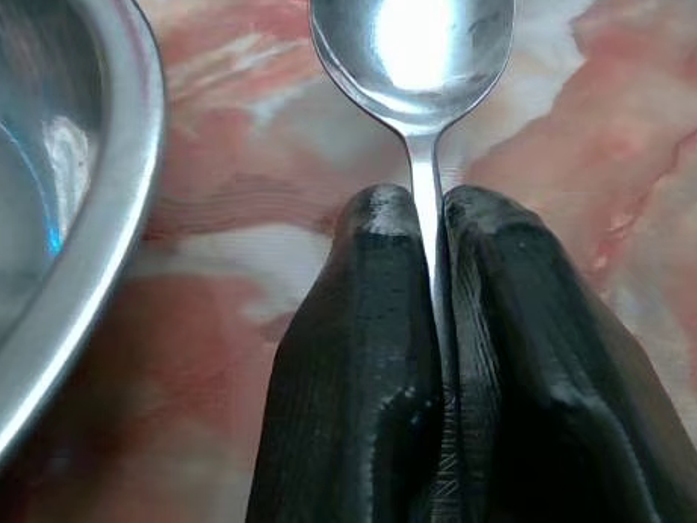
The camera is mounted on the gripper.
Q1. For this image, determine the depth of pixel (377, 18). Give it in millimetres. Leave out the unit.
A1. 119

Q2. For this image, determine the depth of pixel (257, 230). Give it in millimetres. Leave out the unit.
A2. 128

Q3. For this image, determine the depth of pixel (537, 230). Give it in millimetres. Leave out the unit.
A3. 76

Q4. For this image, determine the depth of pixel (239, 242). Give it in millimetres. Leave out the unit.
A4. 126

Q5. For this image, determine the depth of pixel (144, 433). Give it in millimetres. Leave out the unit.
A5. 99

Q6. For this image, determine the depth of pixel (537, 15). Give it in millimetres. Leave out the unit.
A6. 194

